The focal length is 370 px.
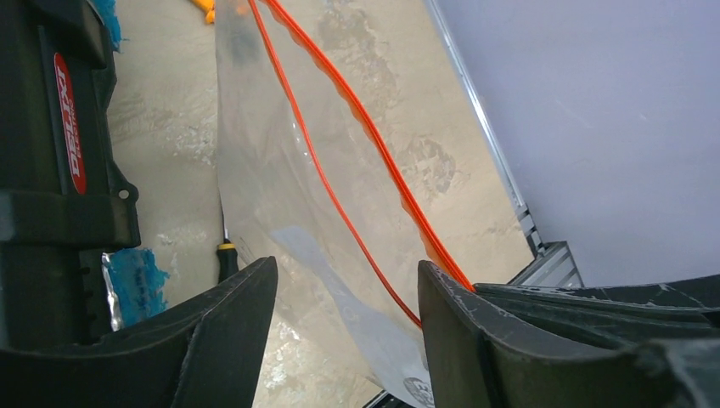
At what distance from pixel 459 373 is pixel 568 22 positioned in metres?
0.508

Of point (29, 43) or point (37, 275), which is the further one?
point (29, 43)

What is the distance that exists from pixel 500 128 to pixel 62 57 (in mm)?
551

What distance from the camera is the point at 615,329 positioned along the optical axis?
125 mm

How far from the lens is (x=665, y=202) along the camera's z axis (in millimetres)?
449

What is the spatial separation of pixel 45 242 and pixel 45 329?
0.118ft

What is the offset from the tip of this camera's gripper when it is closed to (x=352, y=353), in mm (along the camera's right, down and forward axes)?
(-6, 140, 259)

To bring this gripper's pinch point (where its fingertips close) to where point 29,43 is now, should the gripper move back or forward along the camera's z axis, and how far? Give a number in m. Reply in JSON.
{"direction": "forward", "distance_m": 0.027}

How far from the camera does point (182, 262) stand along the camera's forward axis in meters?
0.343

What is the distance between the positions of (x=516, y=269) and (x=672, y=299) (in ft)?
1.414

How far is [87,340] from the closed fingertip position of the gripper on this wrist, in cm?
14.7

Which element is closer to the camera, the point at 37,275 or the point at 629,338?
the point at 629,338

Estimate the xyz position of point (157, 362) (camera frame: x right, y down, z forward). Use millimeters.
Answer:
(-35, 26, 60)

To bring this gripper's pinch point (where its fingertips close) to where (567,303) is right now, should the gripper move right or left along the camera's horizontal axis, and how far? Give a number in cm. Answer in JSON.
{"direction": "right", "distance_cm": 8.4}

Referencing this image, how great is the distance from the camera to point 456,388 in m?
0.084

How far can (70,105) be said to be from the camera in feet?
0.679

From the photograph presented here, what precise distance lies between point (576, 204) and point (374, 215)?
323mm

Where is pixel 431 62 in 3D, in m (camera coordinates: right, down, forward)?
(0.094, -0.201, 0.514)

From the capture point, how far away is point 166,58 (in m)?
0.358

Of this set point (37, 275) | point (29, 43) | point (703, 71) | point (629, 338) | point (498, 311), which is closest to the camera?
point (498, 311)

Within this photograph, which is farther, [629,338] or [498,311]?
[629,338]

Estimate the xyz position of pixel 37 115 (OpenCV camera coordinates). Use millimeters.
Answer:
(-155, -43, 172)

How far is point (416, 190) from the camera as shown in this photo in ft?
1.560

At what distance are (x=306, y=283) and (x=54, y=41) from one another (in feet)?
0.919

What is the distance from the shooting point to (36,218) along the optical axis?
0.489 feet

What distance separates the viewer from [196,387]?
0.074 m

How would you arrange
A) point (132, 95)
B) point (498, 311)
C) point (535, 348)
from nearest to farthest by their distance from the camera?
point (535, 348), point (498, 311), point (132, 95)
